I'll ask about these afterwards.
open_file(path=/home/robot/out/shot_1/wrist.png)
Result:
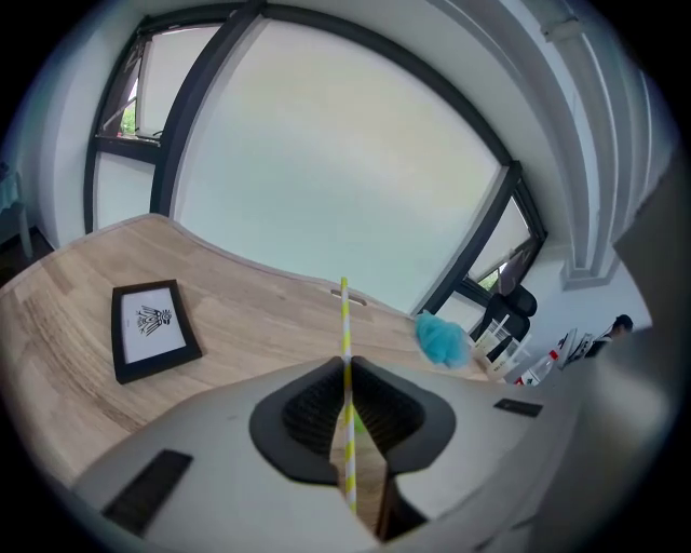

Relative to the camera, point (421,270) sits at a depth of 91.7 centimeters.
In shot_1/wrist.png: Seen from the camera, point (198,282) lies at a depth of 23.8 centimeters.
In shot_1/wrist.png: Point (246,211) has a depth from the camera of 63.0 centimeters.
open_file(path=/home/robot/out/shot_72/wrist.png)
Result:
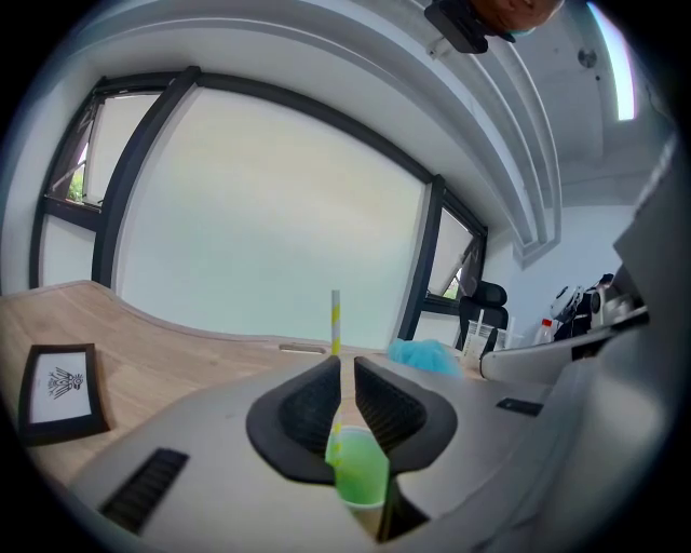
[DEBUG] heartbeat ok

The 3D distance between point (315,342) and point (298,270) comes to 37.3 centimeters.
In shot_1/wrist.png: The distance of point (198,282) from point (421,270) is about 99.4 centimeters.
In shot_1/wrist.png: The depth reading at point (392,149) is 59.3 centimeters.
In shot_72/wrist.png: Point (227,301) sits 59.0 centimeters from the camera.
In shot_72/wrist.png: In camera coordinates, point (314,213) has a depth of 70.9 centimeters.
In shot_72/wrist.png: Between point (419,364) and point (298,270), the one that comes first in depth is point (419,364).
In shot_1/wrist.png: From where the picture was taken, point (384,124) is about 53.8 centimeters away.
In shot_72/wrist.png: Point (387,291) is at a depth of 92.4 centimeters.
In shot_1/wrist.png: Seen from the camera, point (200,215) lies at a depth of 59.1 centimeters.
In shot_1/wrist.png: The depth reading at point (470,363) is 43.7 centimeters.
